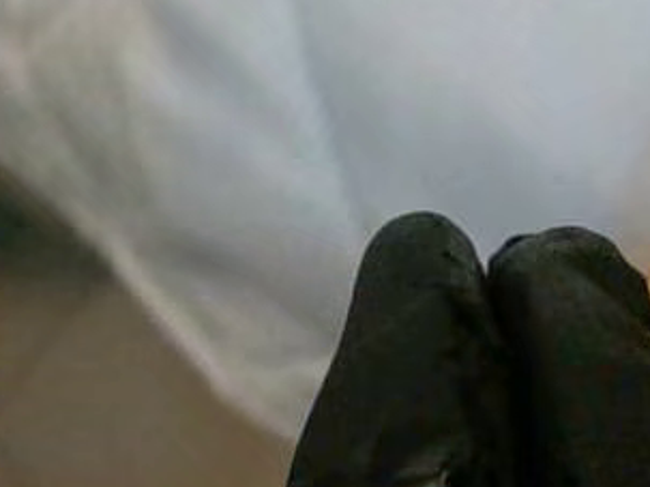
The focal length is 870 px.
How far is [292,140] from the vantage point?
166mm

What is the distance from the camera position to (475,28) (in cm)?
13.5

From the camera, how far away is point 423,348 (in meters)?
0.069

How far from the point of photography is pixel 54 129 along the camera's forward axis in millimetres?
234

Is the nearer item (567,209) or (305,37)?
(567,209)

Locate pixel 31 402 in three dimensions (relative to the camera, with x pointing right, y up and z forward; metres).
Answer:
(-0.304, -0.165, 0.969)

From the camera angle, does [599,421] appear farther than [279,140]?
No

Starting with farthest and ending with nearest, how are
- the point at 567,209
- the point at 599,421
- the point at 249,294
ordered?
1. the point at 249,294
2. the point at 567,209
3. the point at 599,421

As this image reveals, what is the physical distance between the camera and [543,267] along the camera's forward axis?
8.5cm

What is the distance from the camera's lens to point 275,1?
16.8 centimetres

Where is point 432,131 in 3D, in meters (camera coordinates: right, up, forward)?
(0.017, 0.018, 0.140)

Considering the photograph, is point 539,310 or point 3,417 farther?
point 3,417

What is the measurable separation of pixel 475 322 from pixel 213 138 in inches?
4.67

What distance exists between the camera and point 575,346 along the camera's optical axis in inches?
2.75

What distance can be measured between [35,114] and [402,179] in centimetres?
13.1

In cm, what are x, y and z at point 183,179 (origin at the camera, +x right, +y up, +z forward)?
(-3.1, 1.4, 19.7)

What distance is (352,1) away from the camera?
0.505ft

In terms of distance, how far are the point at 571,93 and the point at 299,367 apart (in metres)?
0.100

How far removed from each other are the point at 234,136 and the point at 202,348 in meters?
0.078

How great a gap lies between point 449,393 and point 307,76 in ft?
0.349

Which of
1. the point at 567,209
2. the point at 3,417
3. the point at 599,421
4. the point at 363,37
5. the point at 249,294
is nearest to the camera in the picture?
the point at 599,421

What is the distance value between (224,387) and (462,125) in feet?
0.421

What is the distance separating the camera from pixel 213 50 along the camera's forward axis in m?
0.180
